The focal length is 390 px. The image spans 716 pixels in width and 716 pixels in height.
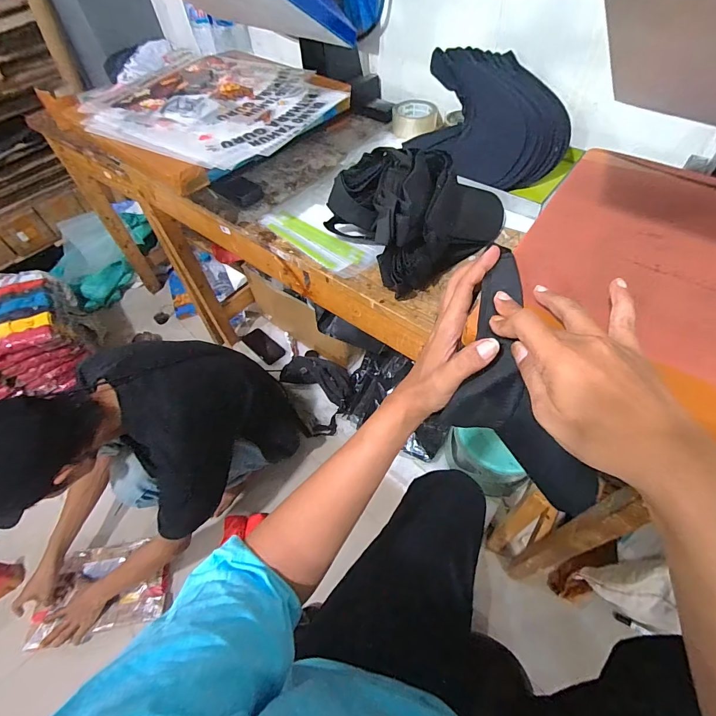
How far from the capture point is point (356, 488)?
0.40 metres

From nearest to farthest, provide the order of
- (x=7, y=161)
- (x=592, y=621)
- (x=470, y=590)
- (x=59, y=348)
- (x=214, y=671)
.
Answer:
1. (x=214, y=671)
2. (x=470, y=590)
3. (x=592, y=621)
4. (x=59, y=348)
5. (x=7, y=161)

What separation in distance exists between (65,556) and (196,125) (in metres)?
1.03

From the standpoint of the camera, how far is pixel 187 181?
0.56m

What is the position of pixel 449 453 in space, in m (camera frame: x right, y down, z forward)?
(0.261, 0.271, 1.109)

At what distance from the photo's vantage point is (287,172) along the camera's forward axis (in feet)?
2.60

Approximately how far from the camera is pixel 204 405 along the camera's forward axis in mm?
865

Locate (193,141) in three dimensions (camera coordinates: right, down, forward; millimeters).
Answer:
(-252, -333, 584)

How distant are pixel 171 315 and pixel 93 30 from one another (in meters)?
0.93

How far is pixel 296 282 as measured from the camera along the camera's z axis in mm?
732

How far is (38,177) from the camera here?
150.2cm

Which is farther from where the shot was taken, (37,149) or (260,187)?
(37,149)

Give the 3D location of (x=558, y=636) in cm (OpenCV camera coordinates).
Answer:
(47.6, 65.6, 93.2)

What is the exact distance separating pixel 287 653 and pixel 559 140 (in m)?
0.81

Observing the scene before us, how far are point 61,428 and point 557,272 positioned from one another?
784 mm

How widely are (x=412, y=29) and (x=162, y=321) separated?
1.30 m

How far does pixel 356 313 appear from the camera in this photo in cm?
66.5

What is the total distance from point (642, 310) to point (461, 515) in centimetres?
40.9

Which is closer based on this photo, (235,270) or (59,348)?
(59,348)

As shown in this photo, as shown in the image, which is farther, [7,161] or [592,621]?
[7,161]

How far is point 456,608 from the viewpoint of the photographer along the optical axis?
1.864ft

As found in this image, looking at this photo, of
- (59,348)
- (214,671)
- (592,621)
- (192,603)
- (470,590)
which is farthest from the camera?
(59,348)

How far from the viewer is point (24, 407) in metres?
0.62
